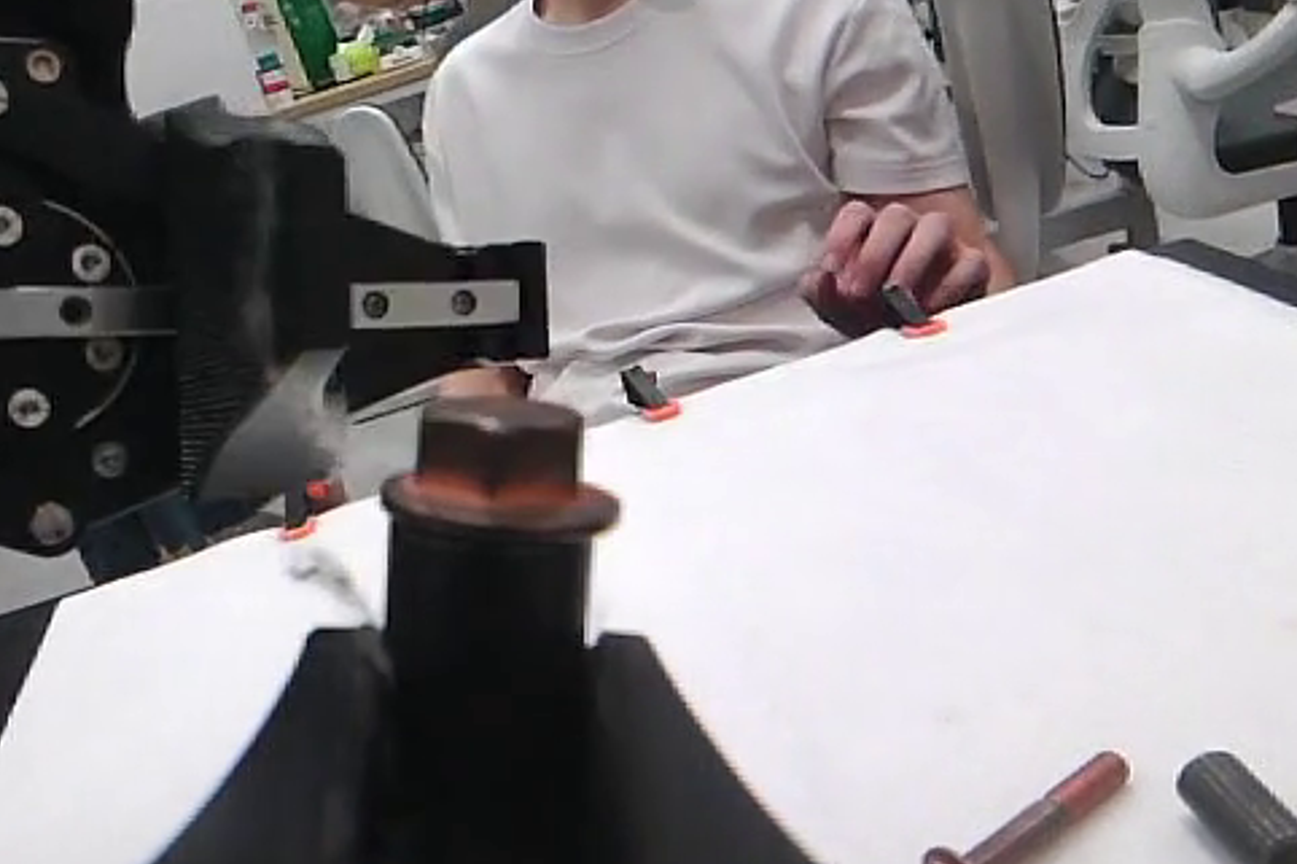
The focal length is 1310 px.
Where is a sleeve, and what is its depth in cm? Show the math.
Location: (889, 106)
Endpoints: (827, 93), (944, 74)
Apparent size = sqrt((944 - 827)**2 + (93 - 74)**2) = 119 px
Actual size ~ 7.7 cm
Distance = focal length * actual size / apparent size = 1310 * 7.7 / 119 = 84.8 cm
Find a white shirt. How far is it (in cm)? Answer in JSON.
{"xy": [679, 141], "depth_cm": 90.6}
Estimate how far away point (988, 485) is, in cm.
51.2
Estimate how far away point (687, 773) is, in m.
0.092
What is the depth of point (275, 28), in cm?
281.3
